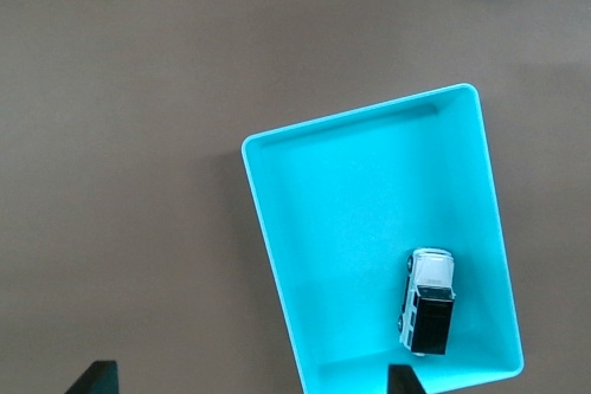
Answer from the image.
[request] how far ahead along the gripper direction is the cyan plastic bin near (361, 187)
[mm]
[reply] ~413 millimeters
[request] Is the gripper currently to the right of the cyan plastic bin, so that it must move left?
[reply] no
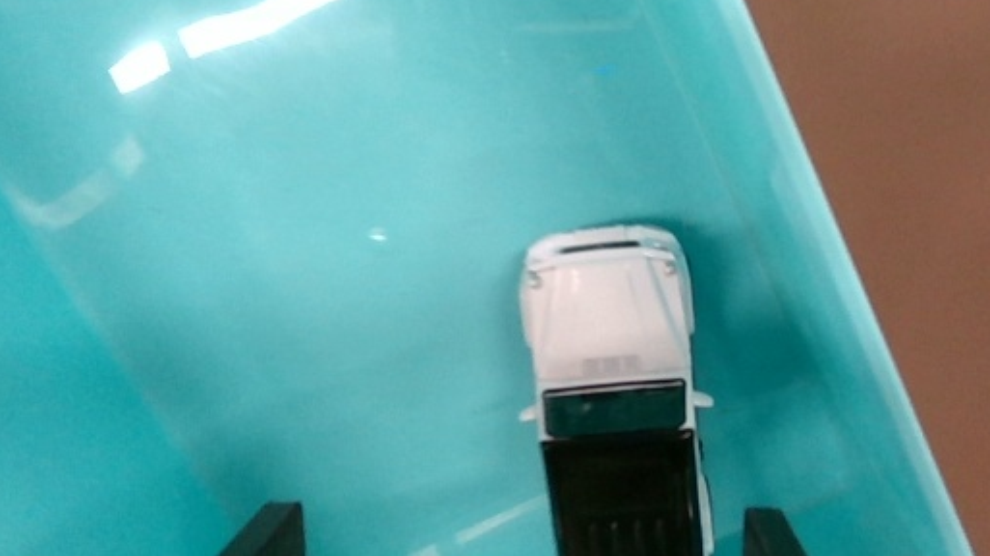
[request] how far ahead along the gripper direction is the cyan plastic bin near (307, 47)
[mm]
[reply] ~85 millimeters
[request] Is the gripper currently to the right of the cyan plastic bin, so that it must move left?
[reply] yes
